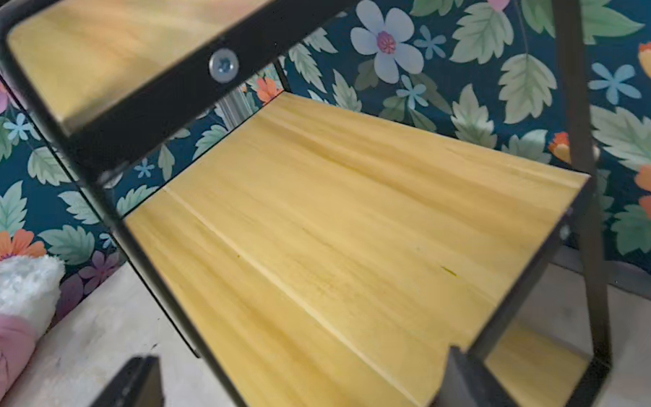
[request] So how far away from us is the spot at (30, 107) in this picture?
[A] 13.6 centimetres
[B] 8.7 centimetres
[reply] [B] 8.7 centimetres
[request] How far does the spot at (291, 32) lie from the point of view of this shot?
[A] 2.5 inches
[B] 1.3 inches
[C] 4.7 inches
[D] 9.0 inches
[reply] [C] 4.7 inches
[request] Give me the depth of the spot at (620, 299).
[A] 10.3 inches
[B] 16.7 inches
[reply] [B] 16.7 inches
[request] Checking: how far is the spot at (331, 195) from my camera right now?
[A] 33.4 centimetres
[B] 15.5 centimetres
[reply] [A] 33.4 centimetres
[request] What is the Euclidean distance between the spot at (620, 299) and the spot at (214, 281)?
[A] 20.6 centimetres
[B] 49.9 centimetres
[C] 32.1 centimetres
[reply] [C] 32.1 centimetres
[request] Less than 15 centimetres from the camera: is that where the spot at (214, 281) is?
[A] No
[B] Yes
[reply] [A] No
